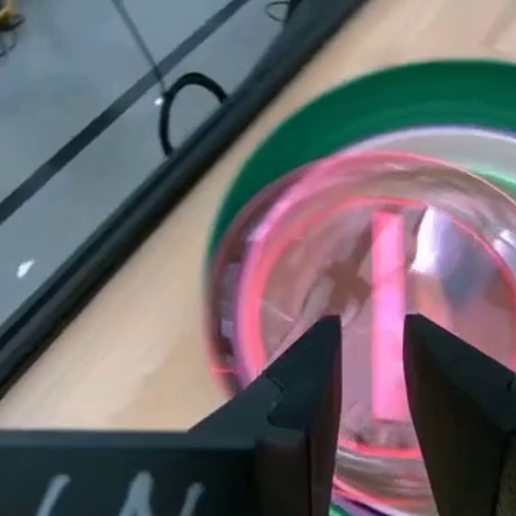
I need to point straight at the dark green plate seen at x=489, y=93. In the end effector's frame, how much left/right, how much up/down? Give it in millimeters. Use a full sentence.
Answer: Aligning the claw with the dark green plate seen at x=489, y=93 in the gripper's own frame takes 84 mm to the right and 56 mm up.
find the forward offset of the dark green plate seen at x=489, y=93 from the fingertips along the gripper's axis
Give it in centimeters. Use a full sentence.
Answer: Depth-wise, along the approach, the dark green plate seen at x=489, y=93 lies in front of the fingers by 19.5 cm.
